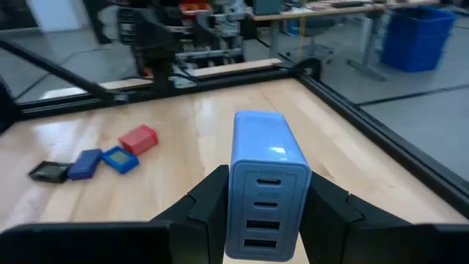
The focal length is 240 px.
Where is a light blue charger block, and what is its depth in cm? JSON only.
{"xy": [269, 169], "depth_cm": 7.7}
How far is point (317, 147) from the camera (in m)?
0.41
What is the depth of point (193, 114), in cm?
54.0
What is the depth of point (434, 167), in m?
0.34
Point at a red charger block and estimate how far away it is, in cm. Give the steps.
Position in the image: (139, 139)
Edge pixels: (124, 148), (155, 131)
Span in the image = √((155 - 124)² + (148 - 131)²) = 35 px
Actual span ≈ 6.1 cm
Distance = focal length · actual span / span in the image = 240 · 6.1 / 35 = 41.8 cm
